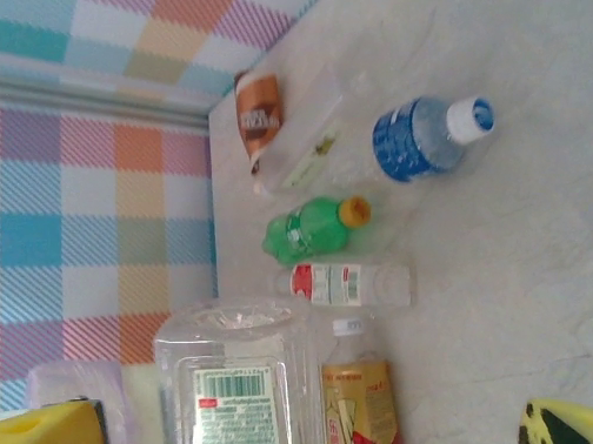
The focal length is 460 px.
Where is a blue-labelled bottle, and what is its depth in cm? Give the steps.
Position in the image: (419, 140)
Edges: (373, 149), (493, 120)
Apparent size = sqrt((493 - 373)^2 + (149 - 120)^2) = 123 px
Physical size: about 9.5 cm
Depth = focal length * physical size / apparent size = 460 * 9.5 / 123 = 35.5 cm
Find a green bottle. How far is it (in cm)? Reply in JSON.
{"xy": [318, 228], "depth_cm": 48.1}
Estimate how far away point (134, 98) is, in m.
0.833
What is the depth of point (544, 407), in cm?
8.4
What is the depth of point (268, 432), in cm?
15.4
